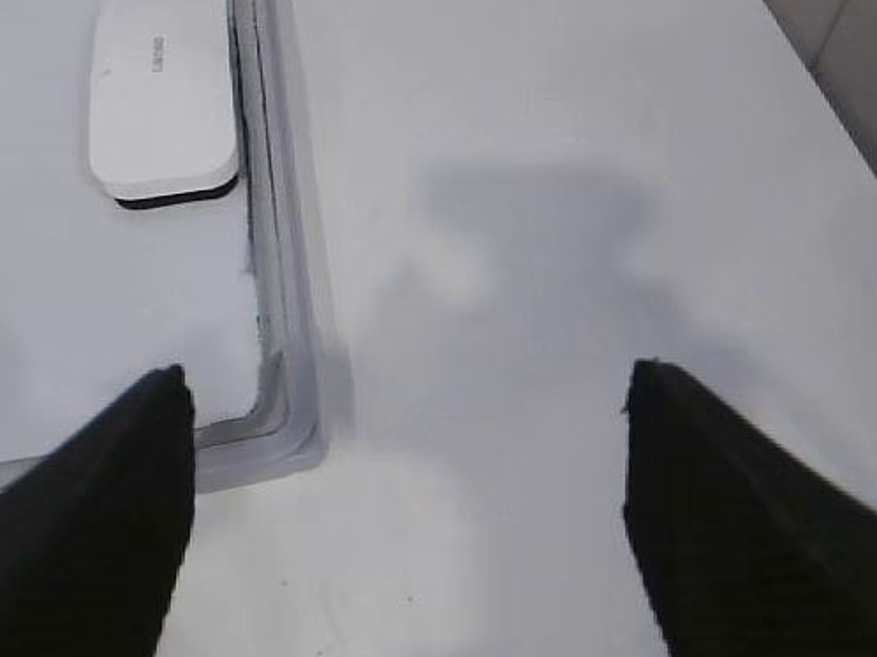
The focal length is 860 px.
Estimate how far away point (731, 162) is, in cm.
38.4
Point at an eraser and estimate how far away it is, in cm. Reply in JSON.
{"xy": [164, 88], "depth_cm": 38.5}
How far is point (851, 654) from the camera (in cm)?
6.3
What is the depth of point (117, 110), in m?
0.378
